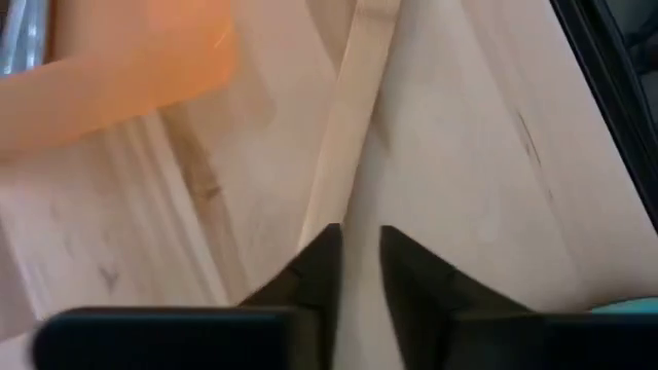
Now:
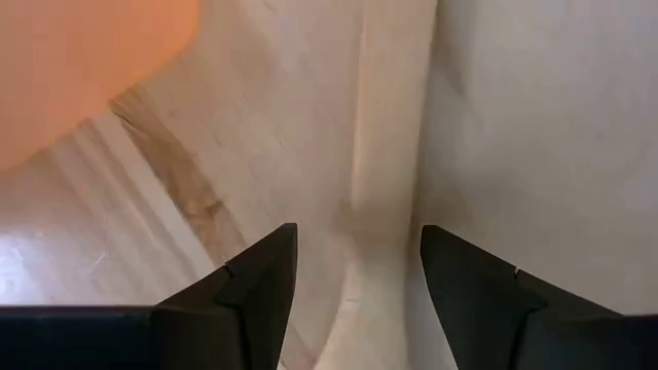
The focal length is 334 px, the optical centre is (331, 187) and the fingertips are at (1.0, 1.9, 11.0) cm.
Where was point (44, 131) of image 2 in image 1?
[104, 117]
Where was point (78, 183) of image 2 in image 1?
[117, 158]
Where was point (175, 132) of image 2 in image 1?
[199, 137]
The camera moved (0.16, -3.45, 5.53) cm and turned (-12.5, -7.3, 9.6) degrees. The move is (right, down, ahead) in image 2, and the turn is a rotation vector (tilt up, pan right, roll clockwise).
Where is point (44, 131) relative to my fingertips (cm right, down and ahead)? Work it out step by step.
In image 1: (104, 117)
Lens distortion: small
Corrected for the turn = (104, 117) rotated by (12.5, 7.3, -9.6) degrees = (137, 81)
Parallax in x = 137 - 44 = 93 px
Pixels from centre = 137 - 331 = -194 px
Depth = (focal length * move right - pixels from centre * move ahead) / parallax = (334 * 0.16 - (-194) * 5.53) / 93 = (53.44 - (-1072.82)) / 93 = 1126.26 / 93 = 12.1 cm
Right of the camera ~ -10.6 cm
Down from the camera ~ -2.1 cm
From the fingertips = (right, down, depth) - fingertips = (-10.6, -2.1, 12.1) - (1.0, 1.9, 11.0) = (-11.6, -4.0, 1.1) cm
Between the fingers? no
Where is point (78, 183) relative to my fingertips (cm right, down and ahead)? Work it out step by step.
In image 1: (117, 158)
Lens distortion: small
Corrected for the turn = (117, 158) rotated by (12.5, 7.3, -9.6) degrees = (160, 119)
Parallax in x = 160 - 78 = 82 px
Pixels from centre = 160 - 331 = -171 px
Depth = (focal length * move right - pixels from centre * move ahead) / parallax = (334 * 0.16 - (-171) * 5.53) / 82 = (53.44 - (-945.63)) / 82 = 999.07 / 82 = 12.2 cm
Right of the camera ~ -9.4 cm
Down from the camera ~ -0.1 cm
From the fingertips = (right, down, depth) - fingertips = (-9.4, -0.1, 12.2) - (1.0, 1.9, 11.0) = (-10.4, -2.0, 1.2) cm
Between the fingers? no
